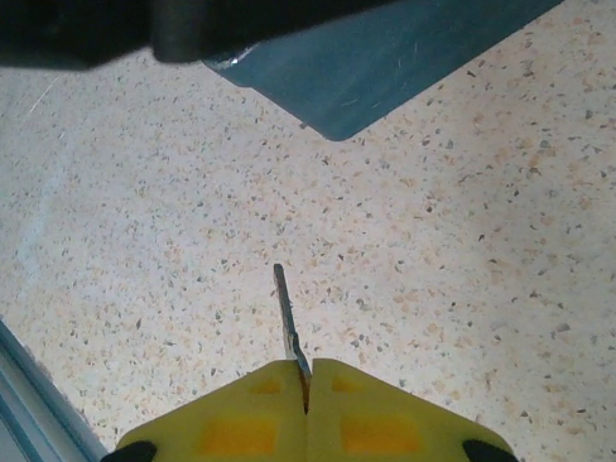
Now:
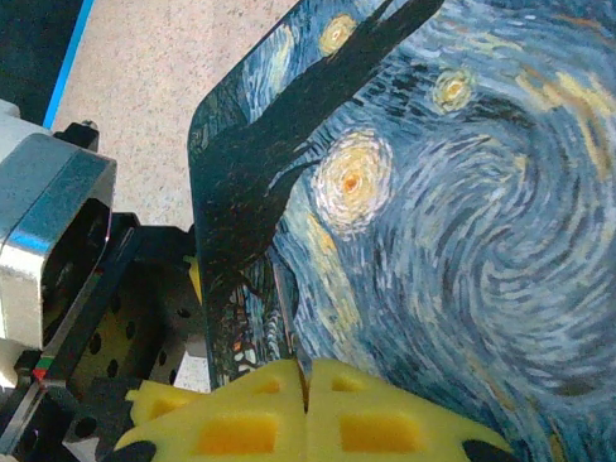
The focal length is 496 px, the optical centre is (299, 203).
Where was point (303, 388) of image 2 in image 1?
on the gripper
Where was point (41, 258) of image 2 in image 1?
out of view
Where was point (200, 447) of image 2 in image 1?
on the gripper
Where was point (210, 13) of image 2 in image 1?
out of view
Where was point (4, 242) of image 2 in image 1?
out of view
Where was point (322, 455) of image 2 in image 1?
on the gripper
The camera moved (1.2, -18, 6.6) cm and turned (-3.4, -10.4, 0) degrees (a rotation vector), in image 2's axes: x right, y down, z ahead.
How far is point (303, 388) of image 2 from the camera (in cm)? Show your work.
Same point in image 1: it moves with the camera, so can't triangulate
Estimated depth ≈ 7.9 cm
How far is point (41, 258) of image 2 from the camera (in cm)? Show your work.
Same point in image 1: out of view, so can't triangulate
Estimated depth ≈ 10.8 cm
